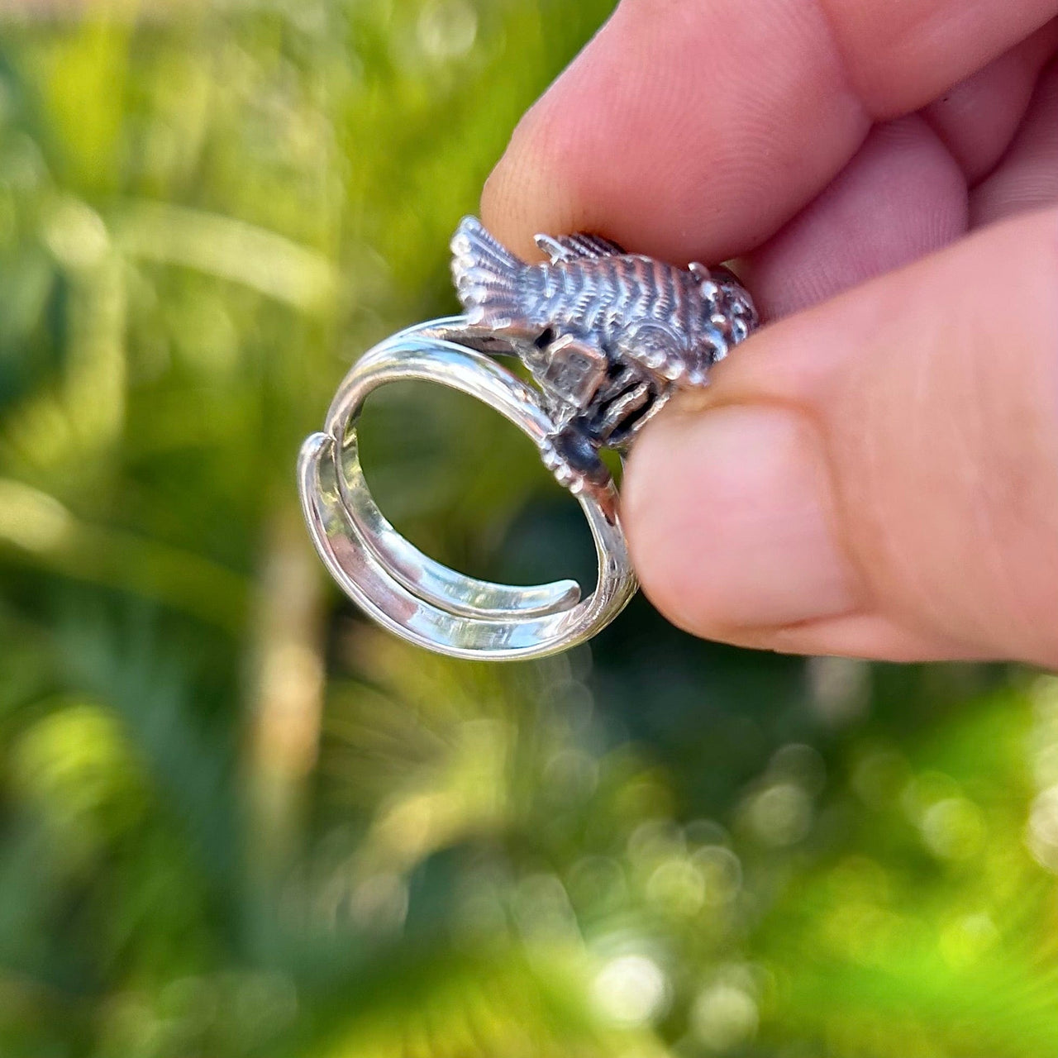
how far between the fish tail fin seen at (484, 276) and the oxidized silver fish figurine seen at (600, 333)
Report lengths in cm. Just the number.
0.8
how far between the polished silver band seen at (410, 570) and the fish dorsal fin seen at (577, 246)
Report lengths in cm. Just the number.
2.5
how far between the silver ring seen at (569, 414) and the spot at pixel (587, 363)
Report lengths in cm. Just the number.
0.4
how far between the spot at pixel (893, 334) and the spot at pixel (506, 78)
Report lengths in cm. Just the number.
6.6
